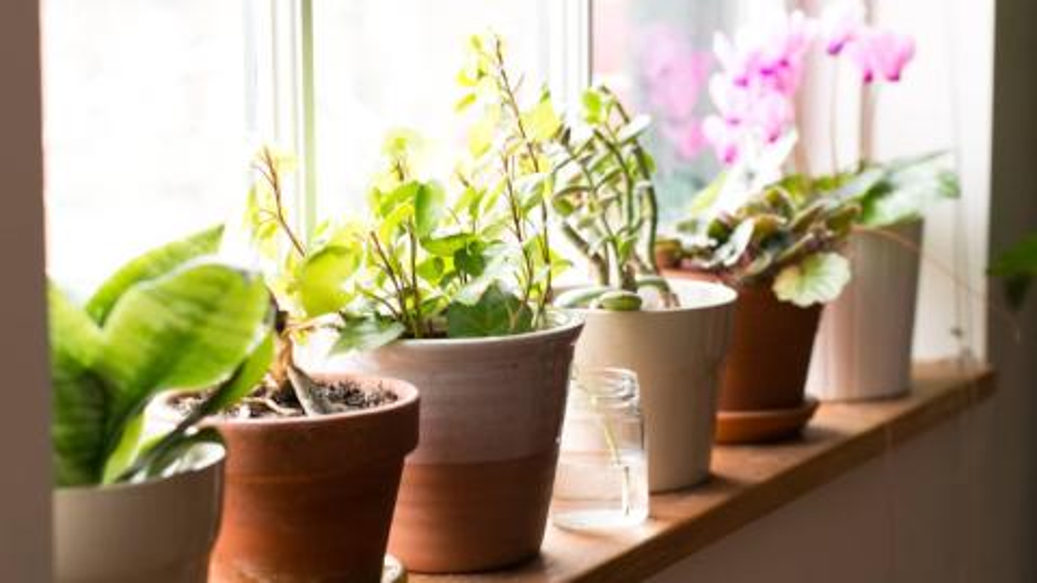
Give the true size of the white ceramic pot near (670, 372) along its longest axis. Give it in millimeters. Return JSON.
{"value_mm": 137}

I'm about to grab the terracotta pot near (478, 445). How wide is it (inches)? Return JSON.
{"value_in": 5.4}

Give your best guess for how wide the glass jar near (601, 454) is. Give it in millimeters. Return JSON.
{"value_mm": 53}

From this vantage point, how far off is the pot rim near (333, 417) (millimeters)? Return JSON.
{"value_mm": 1461}

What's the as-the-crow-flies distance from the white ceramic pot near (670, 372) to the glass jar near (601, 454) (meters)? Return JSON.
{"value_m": 0.081}

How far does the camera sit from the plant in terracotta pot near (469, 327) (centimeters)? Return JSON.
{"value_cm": 160.6}

